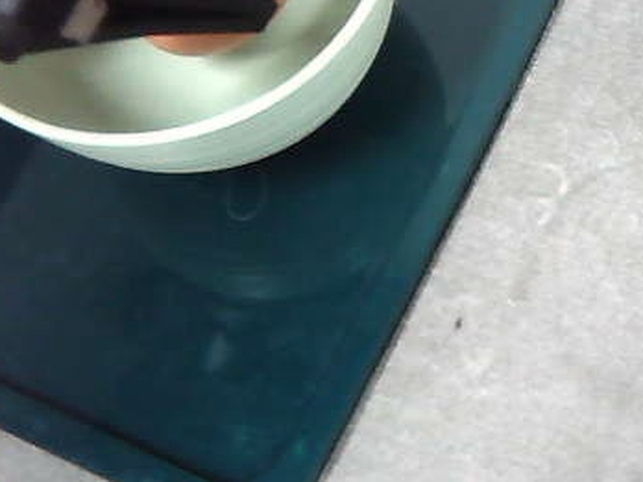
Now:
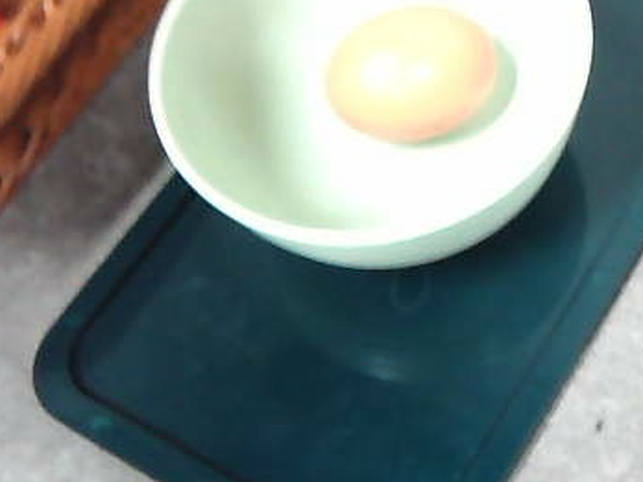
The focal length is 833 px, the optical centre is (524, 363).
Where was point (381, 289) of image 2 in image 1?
[216, 198]
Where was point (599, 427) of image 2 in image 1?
[458, 324]
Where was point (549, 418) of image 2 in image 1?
[406, 320]
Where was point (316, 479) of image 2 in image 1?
[161, 404]
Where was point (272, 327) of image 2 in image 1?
[100, 249]
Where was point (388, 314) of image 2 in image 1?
[226, 225]
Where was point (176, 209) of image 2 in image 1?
out of view
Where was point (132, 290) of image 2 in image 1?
out of view
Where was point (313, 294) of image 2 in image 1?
[141, 209]
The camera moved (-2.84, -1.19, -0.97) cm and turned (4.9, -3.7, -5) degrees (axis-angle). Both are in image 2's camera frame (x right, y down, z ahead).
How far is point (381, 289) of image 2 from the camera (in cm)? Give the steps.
In image 1: (216, 198)
Lens distortion: small
With the camera's turn undone = (216, 198) rotated by (-4.9, 3.7, 5) degrees = (291, 251)
Parallax in x = 291 - 381 = -90 px
Pixels from centre = 291 - 524 = -233 px
Depth = (focal length * move right - pixels from centre * move ahead) / parallax = (833 * (-2.84) - (-233) * (-0.97)) / (-90) = (-2365.72 - 226.01) / (-90) = -2591.73 / (-90) = 28.8 cm
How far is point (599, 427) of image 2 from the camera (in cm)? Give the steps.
In image 1: (458, 324)
Lens distortion: small
With the camera's turn undone = (458, 324) rotated by (-4.9, 3.7, 5) degrees = (512, 392)
Parallax in x = 512 - 599 = -87 px
Pixels from centre = 512 - 524 = -12 px
Depth = (focal length * move right - pixels from centre * move ahead) / parallax = (833 * (-2.84) - (-12) * (-0.97)) / (-87) = (-2365.72 - 11.64) / (-87) = -2377.36 / (-87) = 27.3 cm
